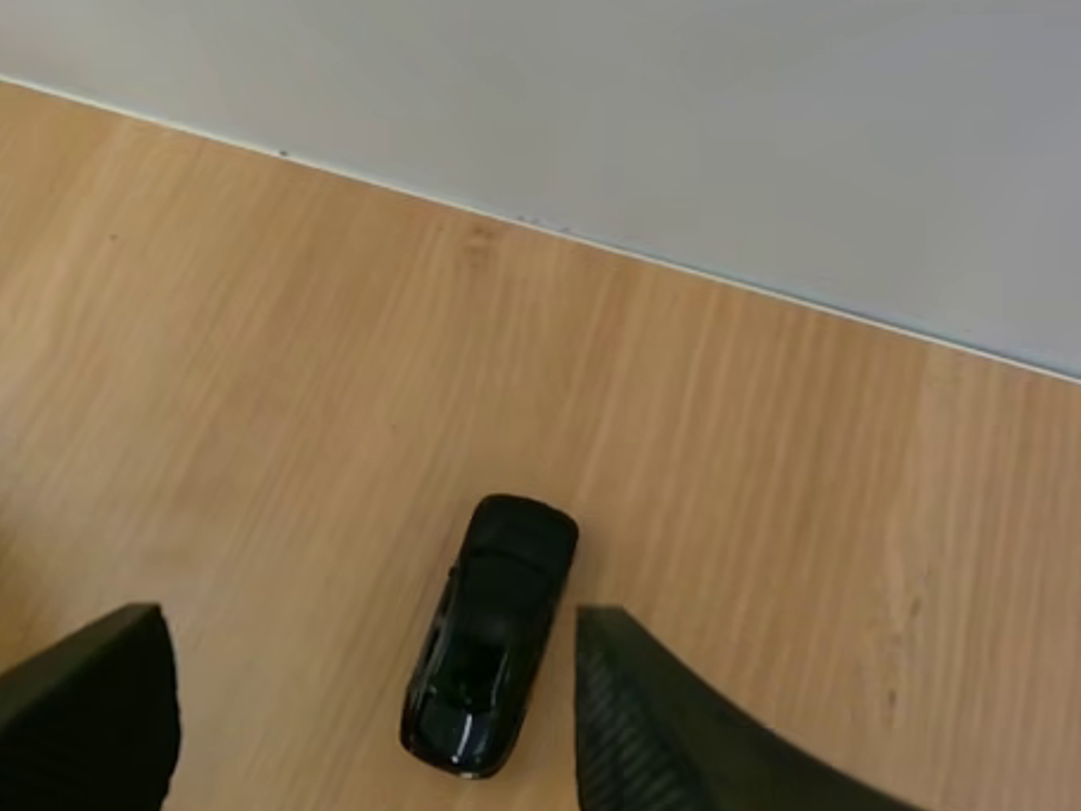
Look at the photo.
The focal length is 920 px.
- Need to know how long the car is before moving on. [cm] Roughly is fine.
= 7
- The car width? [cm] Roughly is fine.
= 3
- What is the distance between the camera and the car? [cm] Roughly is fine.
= 21
